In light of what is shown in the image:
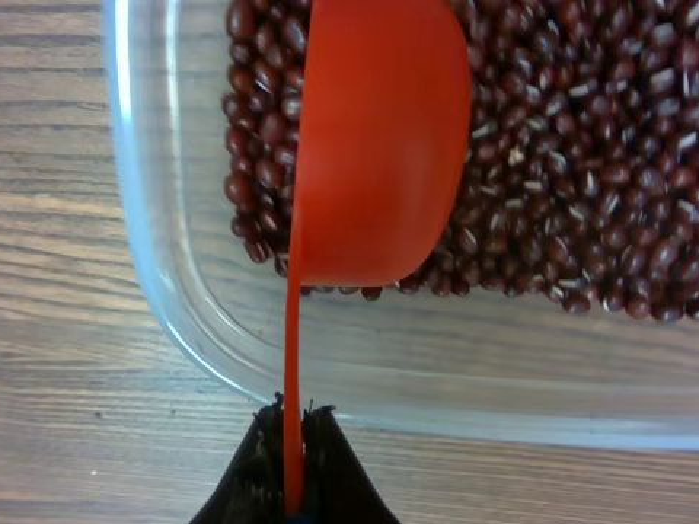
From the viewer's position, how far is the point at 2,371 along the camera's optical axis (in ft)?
0.63

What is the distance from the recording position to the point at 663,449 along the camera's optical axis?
0.21 metres

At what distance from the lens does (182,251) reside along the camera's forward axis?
168 mm

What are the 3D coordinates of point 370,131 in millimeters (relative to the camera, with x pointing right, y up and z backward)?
(4, 26, -94)

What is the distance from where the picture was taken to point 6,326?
18.2 centimetres

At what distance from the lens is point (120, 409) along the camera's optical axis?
0.20 meters

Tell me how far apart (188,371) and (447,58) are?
155 mm

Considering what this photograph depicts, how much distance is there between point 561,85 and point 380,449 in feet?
0.52

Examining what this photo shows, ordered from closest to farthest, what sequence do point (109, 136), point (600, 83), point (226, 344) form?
point (600, 83)
point (109, 136)
point (226, 344)

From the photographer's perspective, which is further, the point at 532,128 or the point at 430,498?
the point at 430,498

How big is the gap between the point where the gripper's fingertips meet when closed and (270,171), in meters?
0.07

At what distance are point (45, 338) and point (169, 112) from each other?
0.11 m

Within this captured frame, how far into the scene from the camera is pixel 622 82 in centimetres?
12.2

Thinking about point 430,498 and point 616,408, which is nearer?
point 616,408

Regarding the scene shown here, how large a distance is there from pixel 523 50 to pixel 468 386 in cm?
12.8

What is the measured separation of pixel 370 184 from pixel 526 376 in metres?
0.13

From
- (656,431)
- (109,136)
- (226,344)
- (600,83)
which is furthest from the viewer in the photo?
(656,431)

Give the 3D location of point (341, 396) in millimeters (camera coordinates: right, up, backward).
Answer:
(-4, -56, -198)

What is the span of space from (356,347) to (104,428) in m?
0.12

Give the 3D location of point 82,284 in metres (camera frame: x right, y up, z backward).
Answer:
(-0.104, -0.009, -0.174)

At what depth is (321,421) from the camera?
0.08 m

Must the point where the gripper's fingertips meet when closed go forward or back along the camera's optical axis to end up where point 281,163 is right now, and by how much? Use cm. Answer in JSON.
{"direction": "forward", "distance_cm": 3.0}

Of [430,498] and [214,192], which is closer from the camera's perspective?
[214,192]

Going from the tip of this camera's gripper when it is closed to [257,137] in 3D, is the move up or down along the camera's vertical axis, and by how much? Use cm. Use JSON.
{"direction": "up", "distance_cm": 6.8}

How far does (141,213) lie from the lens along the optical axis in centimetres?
16.1

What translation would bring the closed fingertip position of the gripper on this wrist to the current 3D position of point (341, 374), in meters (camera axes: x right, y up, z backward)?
(0.005, -0.011, -0.099)

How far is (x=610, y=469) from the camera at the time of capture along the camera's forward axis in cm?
21.7
